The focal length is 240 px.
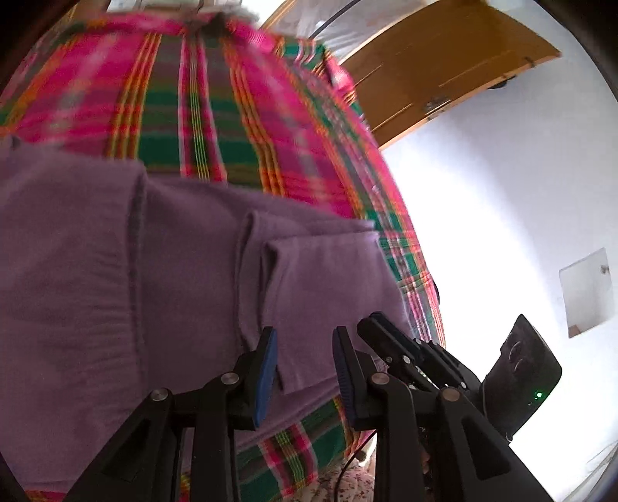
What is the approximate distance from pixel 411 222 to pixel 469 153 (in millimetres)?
1126

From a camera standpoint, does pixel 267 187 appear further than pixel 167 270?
Yes

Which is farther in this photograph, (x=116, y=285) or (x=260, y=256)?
(x=260, y=256)

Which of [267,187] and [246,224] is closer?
[246,224]

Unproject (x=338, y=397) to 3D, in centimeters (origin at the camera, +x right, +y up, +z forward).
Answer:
(2.8, -11.1, 18.8)

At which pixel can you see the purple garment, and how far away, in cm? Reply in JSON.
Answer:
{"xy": [155, 278], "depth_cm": 12.1}

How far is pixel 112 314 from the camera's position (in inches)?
3.72

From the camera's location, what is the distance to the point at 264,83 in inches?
11.09

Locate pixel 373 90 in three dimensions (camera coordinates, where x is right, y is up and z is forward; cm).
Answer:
(46.4, 125.5, 123.7)

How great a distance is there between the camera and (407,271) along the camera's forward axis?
0.355m

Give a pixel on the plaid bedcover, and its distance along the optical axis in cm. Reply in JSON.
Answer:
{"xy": [216, 128], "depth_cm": 19.6}

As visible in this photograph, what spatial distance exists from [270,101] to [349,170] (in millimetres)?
160

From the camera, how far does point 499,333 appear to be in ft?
3.424

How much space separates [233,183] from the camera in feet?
0.623

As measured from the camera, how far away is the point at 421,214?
1.358 metres

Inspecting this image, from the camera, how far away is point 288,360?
0.161 meters

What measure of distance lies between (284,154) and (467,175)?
1.353m

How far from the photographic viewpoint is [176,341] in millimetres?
119

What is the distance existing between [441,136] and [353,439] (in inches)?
62.94
